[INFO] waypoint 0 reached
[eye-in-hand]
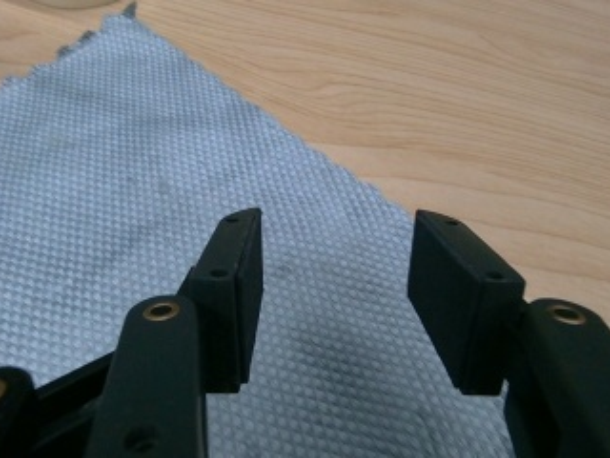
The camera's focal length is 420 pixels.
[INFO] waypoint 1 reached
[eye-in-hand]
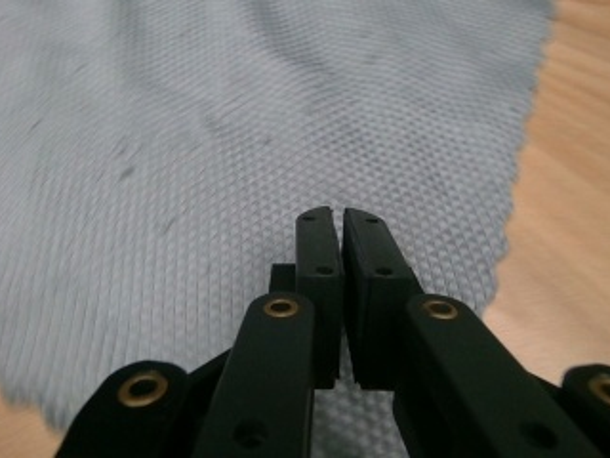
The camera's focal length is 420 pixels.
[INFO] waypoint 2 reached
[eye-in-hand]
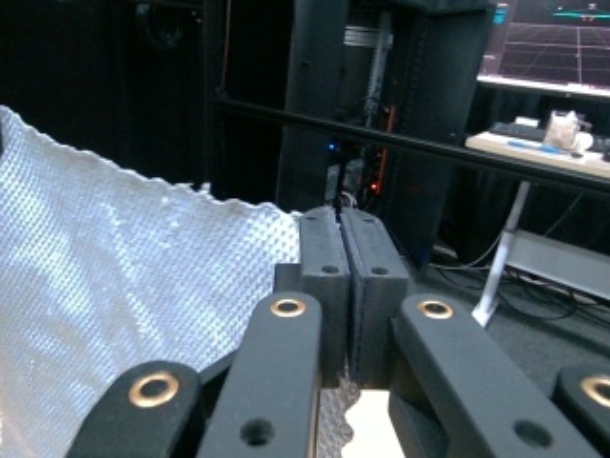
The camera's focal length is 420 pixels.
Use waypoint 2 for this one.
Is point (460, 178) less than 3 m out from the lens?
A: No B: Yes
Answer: B: Yes
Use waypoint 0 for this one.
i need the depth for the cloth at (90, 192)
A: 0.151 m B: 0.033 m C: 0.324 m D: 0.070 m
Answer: A: 0.151 m
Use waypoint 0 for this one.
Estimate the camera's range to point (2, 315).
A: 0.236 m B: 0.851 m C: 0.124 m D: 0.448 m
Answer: C: 0.124 m
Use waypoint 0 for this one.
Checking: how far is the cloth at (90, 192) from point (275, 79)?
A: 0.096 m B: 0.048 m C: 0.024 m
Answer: A: 0.096 m
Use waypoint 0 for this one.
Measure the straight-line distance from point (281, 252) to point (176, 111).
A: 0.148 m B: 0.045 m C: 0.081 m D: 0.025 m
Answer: C: 0.081 m
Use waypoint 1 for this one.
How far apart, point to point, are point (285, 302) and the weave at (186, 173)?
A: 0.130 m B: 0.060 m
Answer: B: 0.060 m
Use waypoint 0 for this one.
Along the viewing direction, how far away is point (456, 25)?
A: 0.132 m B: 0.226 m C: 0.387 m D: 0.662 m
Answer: B: 0.226 m
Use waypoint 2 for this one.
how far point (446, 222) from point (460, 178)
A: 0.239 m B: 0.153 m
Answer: A: 0.239 m
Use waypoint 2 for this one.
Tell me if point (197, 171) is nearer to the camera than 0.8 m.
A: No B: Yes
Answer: A: No
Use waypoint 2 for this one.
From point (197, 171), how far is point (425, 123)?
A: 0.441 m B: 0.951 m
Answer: B: 0.951 m
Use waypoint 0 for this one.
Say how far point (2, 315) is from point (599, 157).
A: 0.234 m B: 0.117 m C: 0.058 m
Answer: A: 0.234 m
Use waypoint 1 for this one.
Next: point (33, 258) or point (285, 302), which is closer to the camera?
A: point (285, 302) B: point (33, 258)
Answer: A: point (285, 302)
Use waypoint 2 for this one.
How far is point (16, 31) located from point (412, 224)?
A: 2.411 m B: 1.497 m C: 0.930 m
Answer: B: 1.497 m
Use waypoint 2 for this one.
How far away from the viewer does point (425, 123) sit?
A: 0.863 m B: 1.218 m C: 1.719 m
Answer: C: 1.719 m
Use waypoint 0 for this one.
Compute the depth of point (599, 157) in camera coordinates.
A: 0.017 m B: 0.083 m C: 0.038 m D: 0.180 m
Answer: D: 0.180 m
